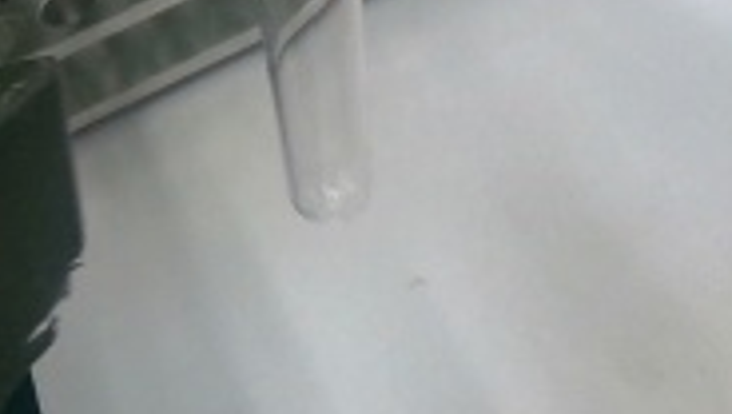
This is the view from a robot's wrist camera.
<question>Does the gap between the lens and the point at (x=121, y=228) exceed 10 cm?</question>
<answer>Yes.</answer>
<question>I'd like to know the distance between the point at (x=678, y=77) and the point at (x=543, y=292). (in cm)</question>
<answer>8.4 cm.</answer>
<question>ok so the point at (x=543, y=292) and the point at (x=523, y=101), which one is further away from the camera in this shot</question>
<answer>The point at (x=523, y=101).</answer>
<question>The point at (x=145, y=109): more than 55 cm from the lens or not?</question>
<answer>No.</answer>
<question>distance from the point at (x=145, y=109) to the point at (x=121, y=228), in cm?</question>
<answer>4.7 cm.</answer>
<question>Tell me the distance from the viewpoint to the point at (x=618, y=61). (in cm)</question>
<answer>26.8 cm.</answer>
